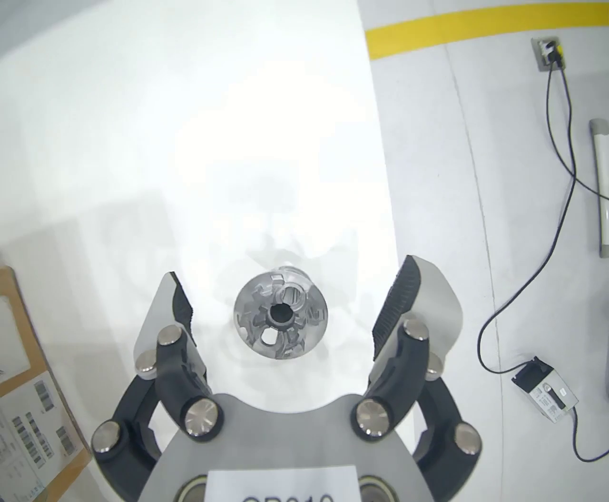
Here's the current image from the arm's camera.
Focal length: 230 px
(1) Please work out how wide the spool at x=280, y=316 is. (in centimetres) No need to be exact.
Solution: 6 cm
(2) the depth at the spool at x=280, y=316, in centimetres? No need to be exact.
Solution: 14 cm
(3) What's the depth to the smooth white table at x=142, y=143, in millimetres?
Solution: 177 mm
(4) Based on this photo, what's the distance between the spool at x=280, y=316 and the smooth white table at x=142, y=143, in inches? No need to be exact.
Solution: 7 in
